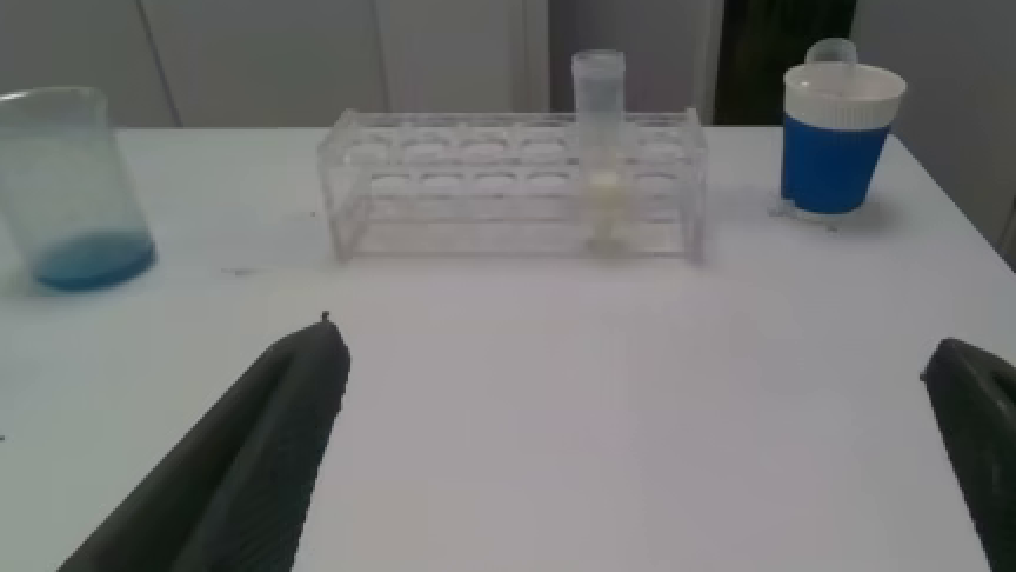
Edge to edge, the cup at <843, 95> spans 68 millimeters.
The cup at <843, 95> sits 501 millimeters from the camera.
